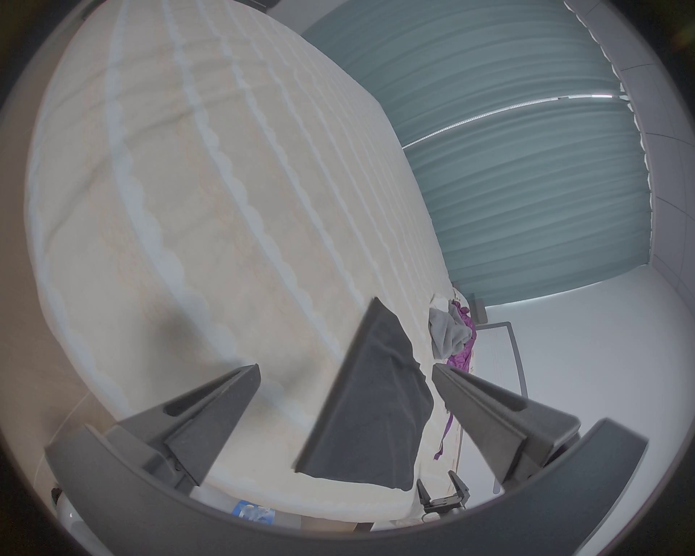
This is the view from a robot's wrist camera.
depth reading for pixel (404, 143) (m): 1.29
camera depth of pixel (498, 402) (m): 0.05
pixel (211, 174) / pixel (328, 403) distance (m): 0.23
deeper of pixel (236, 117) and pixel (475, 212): pixel (475, 212)
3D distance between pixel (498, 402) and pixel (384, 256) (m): 0.31
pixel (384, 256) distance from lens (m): 0.35
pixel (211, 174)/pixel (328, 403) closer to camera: pixel (211, 174)
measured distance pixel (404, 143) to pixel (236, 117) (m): 1.60
